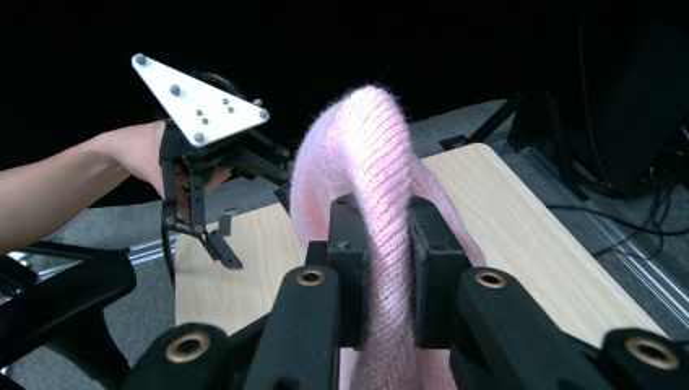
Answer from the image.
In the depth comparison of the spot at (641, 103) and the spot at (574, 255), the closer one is the spot at (574, 255).
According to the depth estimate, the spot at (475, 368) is 6.3cm from the camera.
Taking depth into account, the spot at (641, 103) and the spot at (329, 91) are 105.5cm apart.
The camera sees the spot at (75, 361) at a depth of 57.8cm.
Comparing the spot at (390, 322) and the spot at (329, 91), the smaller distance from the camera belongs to the spot at (390, 322).
